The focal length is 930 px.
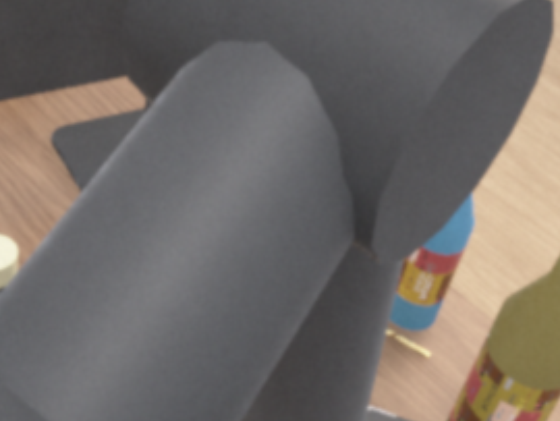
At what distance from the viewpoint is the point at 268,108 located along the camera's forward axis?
0.277 meters

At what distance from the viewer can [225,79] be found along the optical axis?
0.284m

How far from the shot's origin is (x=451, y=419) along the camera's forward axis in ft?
2.823

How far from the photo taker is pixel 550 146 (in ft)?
9.024

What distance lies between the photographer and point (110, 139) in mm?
1120

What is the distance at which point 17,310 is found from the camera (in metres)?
0.254
